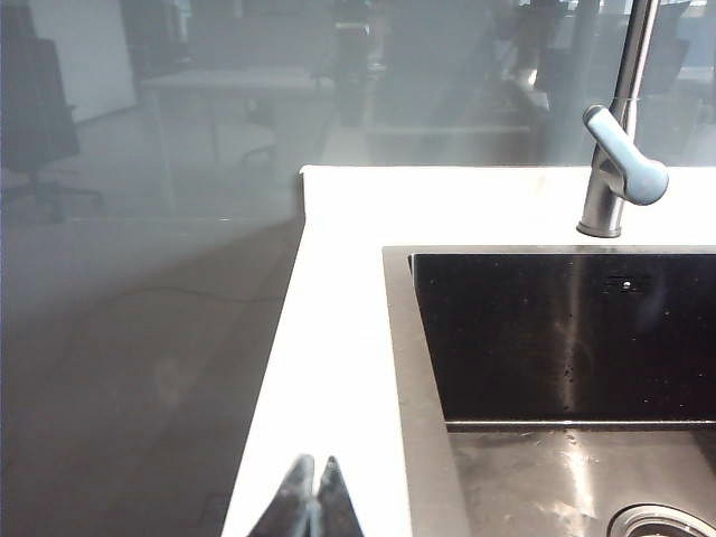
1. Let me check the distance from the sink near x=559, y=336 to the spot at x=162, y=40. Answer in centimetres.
52.8
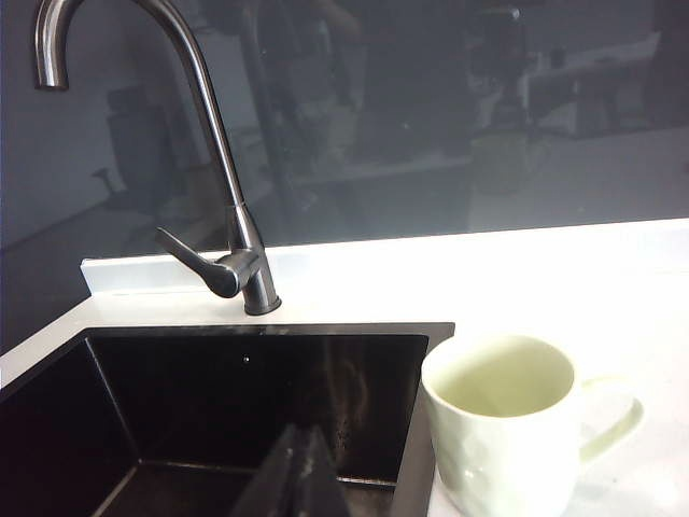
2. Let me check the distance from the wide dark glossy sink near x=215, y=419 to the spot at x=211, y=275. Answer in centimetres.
19.1
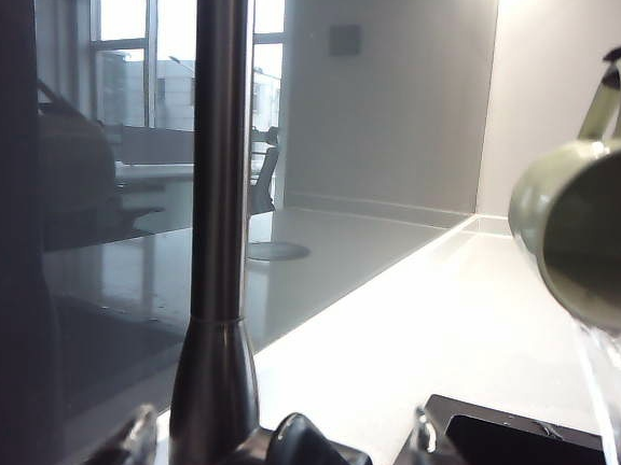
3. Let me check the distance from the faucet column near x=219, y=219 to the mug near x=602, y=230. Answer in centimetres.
22.1
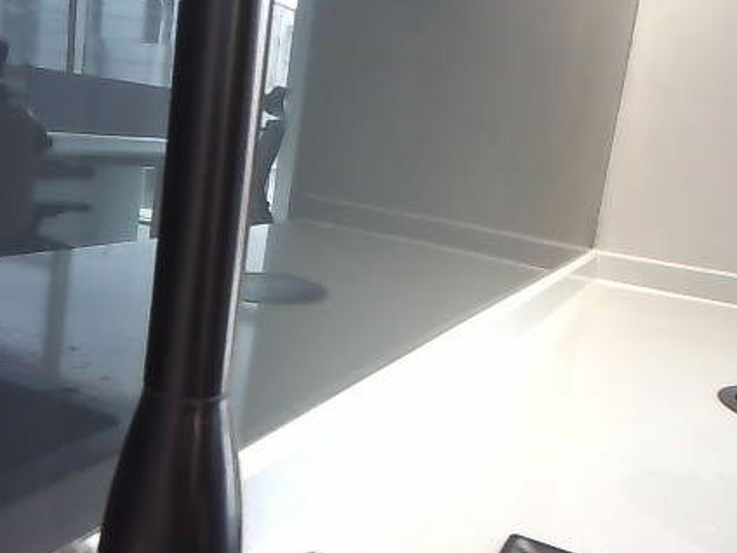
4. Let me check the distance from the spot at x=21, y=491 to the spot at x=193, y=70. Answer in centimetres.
18.8
